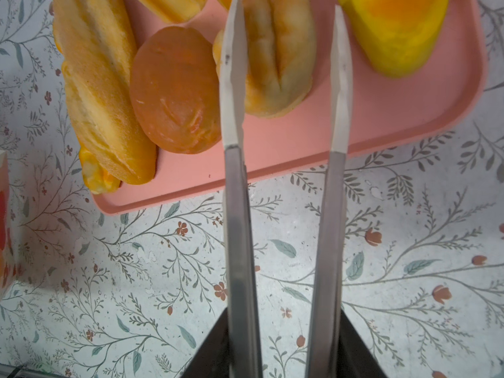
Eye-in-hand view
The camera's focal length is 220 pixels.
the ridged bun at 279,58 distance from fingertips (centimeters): 13.7
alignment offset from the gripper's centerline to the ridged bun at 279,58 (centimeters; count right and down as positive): -0.1, -9.5
